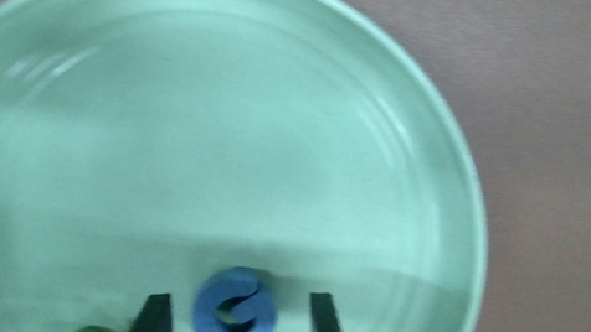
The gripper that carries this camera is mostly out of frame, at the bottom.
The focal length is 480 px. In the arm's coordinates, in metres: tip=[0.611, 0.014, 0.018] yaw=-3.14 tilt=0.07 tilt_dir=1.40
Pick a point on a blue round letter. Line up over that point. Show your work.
Blue round letter: at (236, 312)
Where the gripper would land: (242, 298)
Error right in the picture ~ -0.002 m
Error up in the picture ~ -0.006 m
Picture right, in the arm's axes = (cos(yaw), sin(yaw)) = (cos(-3.14), sin(-3.14)) = (-1.000, -0.002)
Picture up, in the arm's axes = (-sin(yaw), cos(yaw)) = (0.002, -1.000)
Move = error right * picture right + error up * picture up = -0.002 * (-1.000, -0.002) + (-0.006) * (0.002, -1.000) = (0.002, 0.006) m
New position = tip + move = (0.611, 0.014) + (0.002, 0.006) = (0.613, 0.020) m
Length of the move = sqrt(0.002**2 + 0.006**2) = 0.006 m
Lined up already (within 0.02 m)? 0.006 < 0.02, so yes
